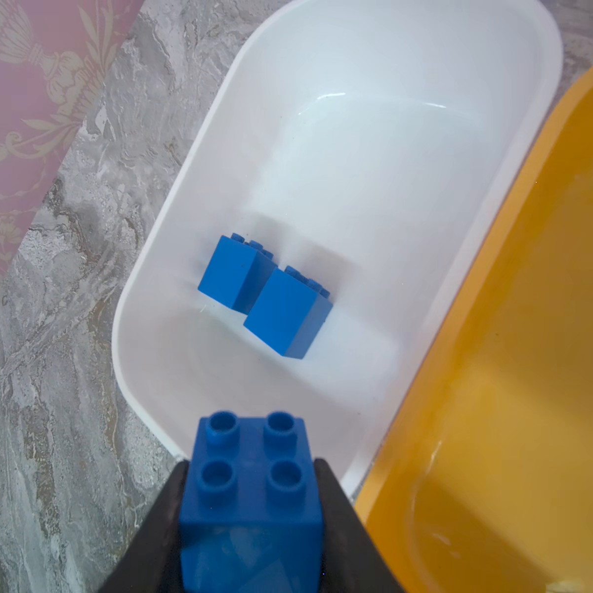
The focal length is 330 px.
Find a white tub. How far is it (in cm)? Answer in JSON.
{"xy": [372, 122], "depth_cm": 21.8}
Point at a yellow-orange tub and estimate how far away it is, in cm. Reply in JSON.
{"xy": [546, 476], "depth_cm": 14.5}
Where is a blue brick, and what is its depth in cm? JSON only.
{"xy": [250, 513], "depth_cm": 7.0}
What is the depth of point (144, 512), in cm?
24.5
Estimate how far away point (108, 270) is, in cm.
32.5
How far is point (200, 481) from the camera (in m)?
0.075
